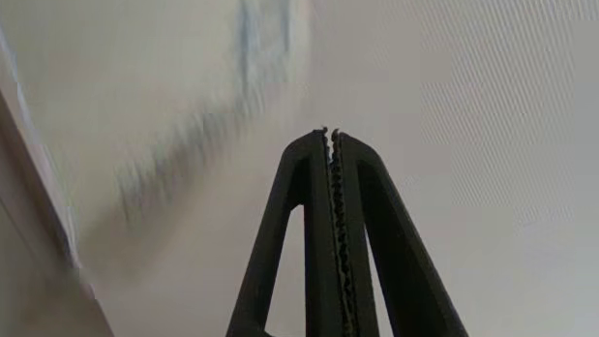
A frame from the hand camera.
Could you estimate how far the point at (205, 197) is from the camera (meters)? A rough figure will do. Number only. 0.34
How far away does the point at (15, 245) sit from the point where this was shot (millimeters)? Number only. 917
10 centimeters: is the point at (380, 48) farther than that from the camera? Yes
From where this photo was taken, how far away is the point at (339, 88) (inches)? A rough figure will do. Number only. 9
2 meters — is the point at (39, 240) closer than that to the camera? Yes
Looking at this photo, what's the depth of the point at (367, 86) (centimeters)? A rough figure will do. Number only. 23
